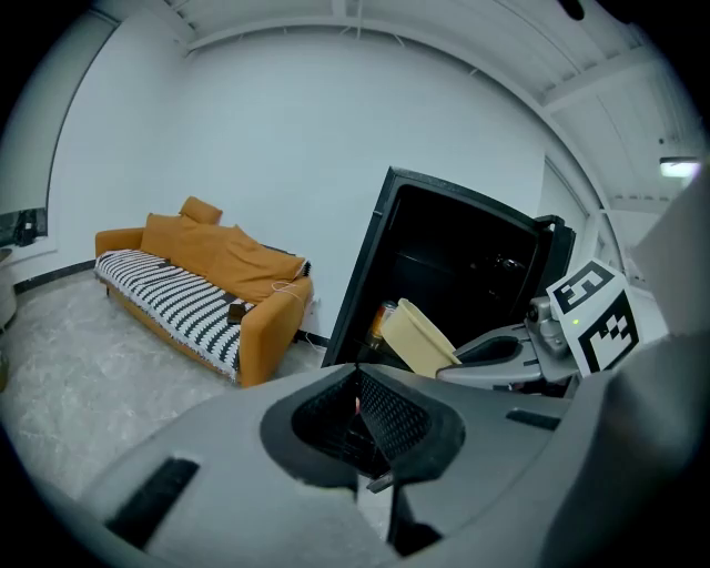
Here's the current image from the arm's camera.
Give a pixel on any container, and its distance along the optical axis in m.
422,340, 0.17 metres
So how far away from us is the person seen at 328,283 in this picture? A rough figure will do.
No person in view, so I can't say.
